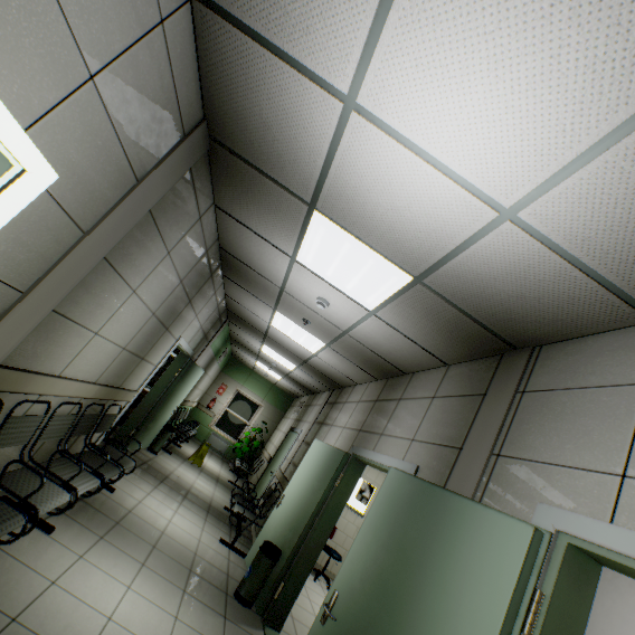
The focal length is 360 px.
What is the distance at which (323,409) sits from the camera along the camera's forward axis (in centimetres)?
810

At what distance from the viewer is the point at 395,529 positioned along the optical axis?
99.5 inches

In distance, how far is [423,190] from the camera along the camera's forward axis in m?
2.04

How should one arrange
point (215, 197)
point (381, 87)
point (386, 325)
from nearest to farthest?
point (381, 87)
point (215, 197)
point (386, 325)

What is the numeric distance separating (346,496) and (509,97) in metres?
4.41

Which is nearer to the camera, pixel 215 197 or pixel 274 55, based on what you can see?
pixel 274 55

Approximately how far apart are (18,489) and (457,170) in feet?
11.7

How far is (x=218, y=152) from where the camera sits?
113 inches

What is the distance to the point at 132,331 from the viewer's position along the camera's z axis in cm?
384

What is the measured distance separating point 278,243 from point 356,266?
91cm

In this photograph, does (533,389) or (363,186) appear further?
(533,389)

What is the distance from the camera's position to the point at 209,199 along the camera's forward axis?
3.55m

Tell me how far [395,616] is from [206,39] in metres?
3.45

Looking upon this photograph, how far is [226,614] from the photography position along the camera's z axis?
3.74 m

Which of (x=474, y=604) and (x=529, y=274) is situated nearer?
(x=474, y=604)

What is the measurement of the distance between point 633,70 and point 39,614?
13.6 feet

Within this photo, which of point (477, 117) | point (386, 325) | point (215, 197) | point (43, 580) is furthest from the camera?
point (386, 325)

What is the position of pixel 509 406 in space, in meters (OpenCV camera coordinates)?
(1.36, 0.63, 2.55)

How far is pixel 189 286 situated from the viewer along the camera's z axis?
4601 mm

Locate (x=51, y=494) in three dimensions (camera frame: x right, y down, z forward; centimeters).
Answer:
(-206, 138, 277)

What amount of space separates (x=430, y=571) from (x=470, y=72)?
2508 mm

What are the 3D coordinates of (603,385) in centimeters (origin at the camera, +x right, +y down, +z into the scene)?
(158, 37, 199)

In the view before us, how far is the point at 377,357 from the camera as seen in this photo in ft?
15.8
